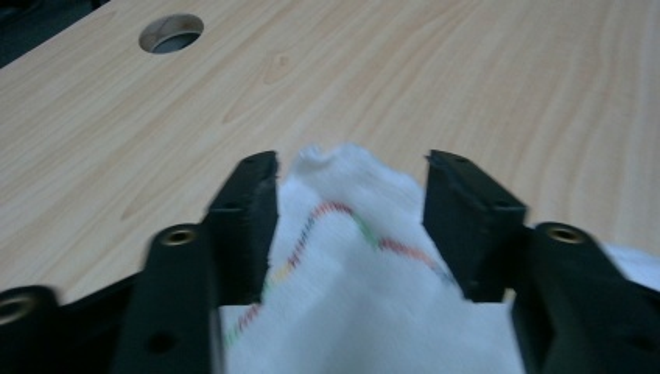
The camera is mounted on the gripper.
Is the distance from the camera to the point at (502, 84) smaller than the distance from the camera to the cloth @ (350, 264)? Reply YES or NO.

NO.

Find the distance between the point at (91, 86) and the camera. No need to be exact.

About 23 cm.

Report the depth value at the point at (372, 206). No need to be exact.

Looks like 17 cm.

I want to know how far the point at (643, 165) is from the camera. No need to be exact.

17 cm or so.

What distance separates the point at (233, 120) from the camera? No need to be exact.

Looks like 20 cm.

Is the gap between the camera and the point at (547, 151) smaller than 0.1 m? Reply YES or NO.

NO.

